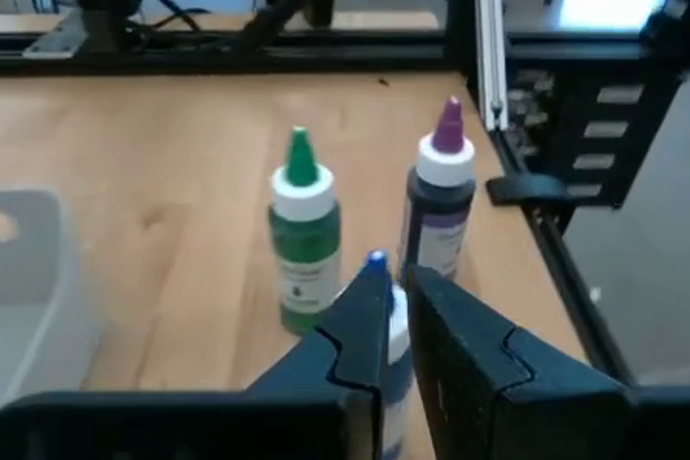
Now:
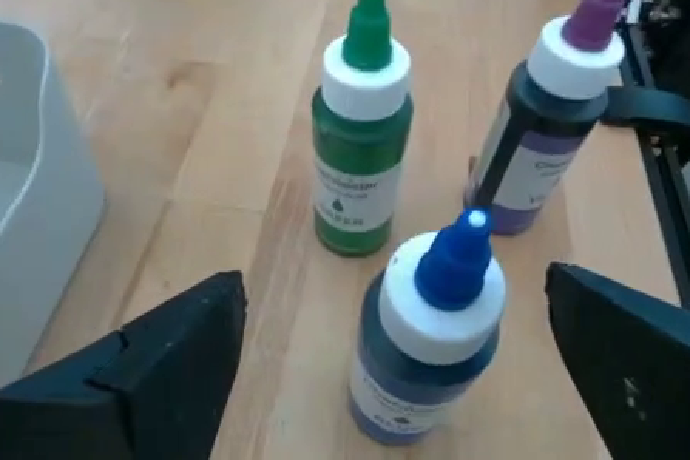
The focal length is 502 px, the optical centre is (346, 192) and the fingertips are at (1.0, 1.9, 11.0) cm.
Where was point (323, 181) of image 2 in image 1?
[283, 274]
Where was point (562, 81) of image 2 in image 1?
[439, 175]
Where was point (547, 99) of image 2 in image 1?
[433, 189]
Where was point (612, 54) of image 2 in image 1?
[466, 153]
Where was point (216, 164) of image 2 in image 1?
[193, 281]
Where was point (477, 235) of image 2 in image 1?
[379, 267]
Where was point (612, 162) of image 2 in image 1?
[506, 233]
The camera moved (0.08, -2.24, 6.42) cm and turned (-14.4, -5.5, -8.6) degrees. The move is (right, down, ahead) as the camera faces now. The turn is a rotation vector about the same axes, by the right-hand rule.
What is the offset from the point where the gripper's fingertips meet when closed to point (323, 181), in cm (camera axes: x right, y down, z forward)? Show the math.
Match in image 1: (283, 274)
Lens distortion: small
Corrected for the turn = (283, 274) rotated by (14.4, 5.5, 8.6) degrees = (330, 141)
Disparity in y = 141 - 181 = -40 px
Pixels from centre = 141 - 192 = -51 px
Depth = (focal length × move down - pixels from centre × move ahead) / disparity = (502 × (-2.24) - (-51) × 6.42) / (-40) = (-1124.48 - (-327.42)) / (-40) = -797.06 / (-40) = 19.9 cm
Right of the camera = (x - centre x) × depth / focal length = (323 - 346) × 19.9 / 502 = -0.9 cm
Down from the camera = (y - centre y) × depth / focal length = (181 - 192) × 19.9 / 502 = -0.4 cm
From the fingertips = (right, down, depth) - fingertips = (-0.9, -0.4, 19.9) - (1.0, 1.9, 11.0) = (-1.9, -2.3, 8.9) cm
Between the fingers? no
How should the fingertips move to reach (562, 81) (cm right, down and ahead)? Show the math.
Match in image 1: (439, 175)
Lens distortion: small
Corrected for the turn = (439, 175) rotated by (14.4, 5.5, 8.6) degrees = (506, 62)
Disparity in x = 506 - 562 = -56 px
Pixels from centre = 506 - 346 = 160 px
Depth = (focal length × move right - pixels from centre × move ahead) / disparity = (502 × 0.08 - 160 × 6.42) / (-56) = (40.16 - 1027.2) / (-56) = -987.04 / (-56) = 17.6 cm
Right of the camera = (x - centre x) × depth / focal length = (562 - 346) × 17.6 / 502 = 7.6 cm
Down from the camera = (y - centre y) × depth / focal length = (81 - 192) × 17.6 / 502 = -3.9 cm
From the fingertips = (right, down, depth) - fingertips = (7.6, -3.9, 17.6) - (1.0, 1.9, 11.0) = (6.6, -5.8, 6.6) cm
Between the fingers? no
